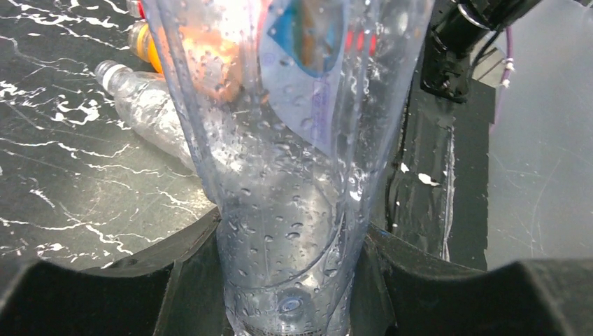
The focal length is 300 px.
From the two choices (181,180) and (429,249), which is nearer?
(181,180)

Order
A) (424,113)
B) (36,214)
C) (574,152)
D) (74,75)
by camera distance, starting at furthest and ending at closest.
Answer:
(574,152) > (424,113) > (74,75) > (36,214)

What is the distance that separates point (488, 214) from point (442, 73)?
20.0 cm

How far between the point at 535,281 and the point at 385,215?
0.324 metres

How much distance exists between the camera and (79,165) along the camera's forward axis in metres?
0.293

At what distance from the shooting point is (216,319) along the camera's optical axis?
0.113 metres

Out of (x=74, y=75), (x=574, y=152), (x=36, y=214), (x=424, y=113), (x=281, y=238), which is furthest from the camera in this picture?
(x=574, y=152)

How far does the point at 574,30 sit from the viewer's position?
0.529 meters

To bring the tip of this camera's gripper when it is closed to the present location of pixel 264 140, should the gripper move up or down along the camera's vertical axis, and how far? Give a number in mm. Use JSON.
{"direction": "up", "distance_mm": 26}

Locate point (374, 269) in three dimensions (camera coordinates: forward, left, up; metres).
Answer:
(0.084, -0.023, -0.027)

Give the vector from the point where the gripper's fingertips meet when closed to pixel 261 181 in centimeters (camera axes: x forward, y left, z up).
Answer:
(-6.5, 0.6, 1.5)

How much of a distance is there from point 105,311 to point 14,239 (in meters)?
0.301

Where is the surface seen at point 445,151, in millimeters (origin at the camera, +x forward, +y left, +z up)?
(389, -199, 25)

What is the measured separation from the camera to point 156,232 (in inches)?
11.33

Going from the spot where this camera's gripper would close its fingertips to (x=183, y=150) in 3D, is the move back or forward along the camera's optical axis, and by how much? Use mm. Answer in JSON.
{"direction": "forward", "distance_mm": 152}

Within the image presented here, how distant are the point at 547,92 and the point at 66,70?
0.658m

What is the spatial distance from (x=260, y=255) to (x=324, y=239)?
0.85 inches

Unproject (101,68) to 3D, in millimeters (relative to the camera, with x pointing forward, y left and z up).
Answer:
(298, 190, 102)

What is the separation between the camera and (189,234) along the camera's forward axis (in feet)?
0.325

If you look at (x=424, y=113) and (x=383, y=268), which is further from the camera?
(x=424, y=113)

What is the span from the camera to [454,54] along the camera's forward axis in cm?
42.6

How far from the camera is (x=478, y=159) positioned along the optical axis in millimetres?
392

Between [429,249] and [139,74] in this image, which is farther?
[429,249]

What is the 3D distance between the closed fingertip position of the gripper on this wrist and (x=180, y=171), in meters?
0.198

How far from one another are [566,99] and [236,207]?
0.598 meters

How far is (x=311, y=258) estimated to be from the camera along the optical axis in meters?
0.099

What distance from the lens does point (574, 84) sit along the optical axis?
482 millimetres
